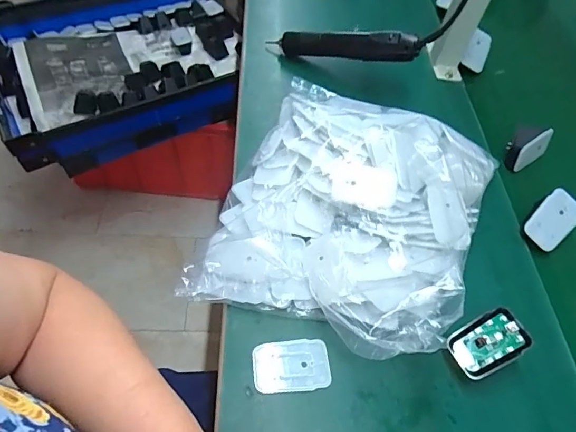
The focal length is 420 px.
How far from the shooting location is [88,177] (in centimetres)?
132.6

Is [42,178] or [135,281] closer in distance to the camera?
[135,281]

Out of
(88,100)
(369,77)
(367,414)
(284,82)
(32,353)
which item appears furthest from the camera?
(88,100)

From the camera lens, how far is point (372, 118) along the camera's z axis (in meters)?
0.51

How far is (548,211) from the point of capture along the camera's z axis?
1.592 feet

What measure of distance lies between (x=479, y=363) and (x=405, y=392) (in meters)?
0.08

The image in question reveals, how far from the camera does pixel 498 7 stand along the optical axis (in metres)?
1.40

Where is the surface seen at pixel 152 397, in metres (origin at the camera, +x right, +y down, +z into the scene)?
(-0.095, 0.127, 0.290)

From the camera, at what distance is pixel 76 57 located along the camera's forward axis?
3.307ft

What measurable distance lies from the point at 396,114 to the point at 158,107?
0.56 m

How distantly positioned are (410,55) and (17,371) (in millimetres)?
566

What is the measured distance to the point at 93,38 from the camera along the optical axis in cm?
107.6

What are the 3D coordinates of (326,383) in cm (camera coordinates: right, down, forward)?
(3.5, 15.4, 38.1)

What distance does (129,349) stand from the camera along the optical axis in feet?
1.03

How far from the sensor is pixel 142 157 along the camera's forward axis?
48.80 inches

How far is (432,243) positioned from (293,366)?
0.20 metres

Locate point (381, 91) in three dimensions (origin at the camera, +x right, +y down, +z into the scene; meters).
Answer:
(0.153, -0.204, 0.685)

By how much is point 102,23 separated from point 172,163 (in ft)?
1.34

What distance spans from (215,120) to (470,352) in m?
0.86

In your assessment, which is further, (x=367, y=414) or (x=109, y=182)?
(x=109, y=182)

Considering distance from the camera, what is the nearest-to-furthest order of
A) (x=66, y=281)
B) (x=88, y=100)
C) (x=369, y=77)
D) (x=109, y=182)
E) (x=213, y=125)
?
(x=66, y=281), (x=369, y=77), (x=88, y=100), (x=213, y=125), (x=109, y=182)

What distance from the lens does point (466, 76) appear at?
0.67 meters

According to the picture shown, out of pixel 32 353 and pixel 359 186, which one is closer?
pixel 32 353
